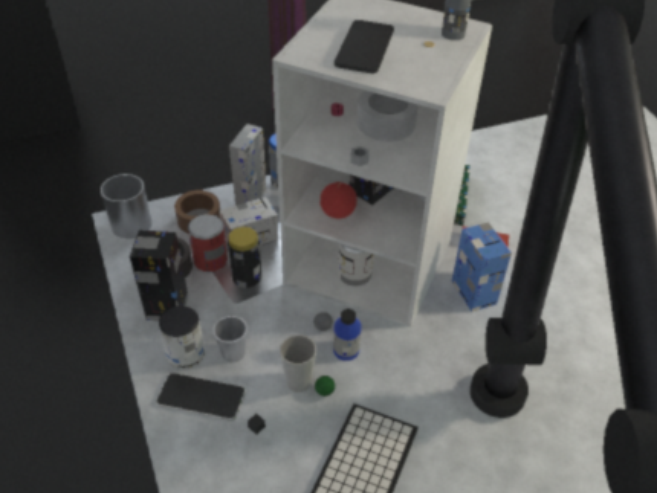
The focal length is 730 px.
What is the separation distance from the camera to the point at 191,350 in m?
1.39

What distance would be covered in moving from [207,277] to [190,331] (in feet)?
0.85

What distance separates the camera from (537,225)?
42.87 inches

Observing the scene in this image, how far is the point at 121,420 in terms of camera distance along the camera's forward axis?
2126 millimetres

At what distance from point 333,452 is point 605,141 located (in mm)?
758

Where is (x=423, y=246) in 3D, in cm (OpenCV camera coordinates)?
(17.7, 0.0, 133.7)

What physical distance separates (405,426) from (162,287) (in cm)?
53.8

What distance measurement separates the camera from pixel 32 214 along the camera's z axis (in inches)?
107.43

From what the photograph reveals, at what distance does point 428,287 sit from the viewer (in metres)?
1.58

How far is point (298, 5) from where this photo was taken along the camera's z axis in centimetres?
253.1

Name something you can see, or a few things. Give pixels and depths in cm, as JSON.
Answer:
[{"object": "box", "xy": [158, 272], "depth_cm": 140.0}, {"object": "bottle", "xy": [347, 336], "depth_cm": 138.6}]

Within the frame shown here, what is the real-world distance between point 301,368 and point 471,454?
13.64 inches

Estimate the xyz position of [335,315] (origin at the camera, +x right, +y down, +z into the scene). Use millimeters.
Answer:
(15, 145, 1525)

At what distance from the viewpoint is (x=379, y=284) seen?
1.57m

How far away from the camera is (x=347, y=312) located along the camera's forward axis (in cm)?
138.4
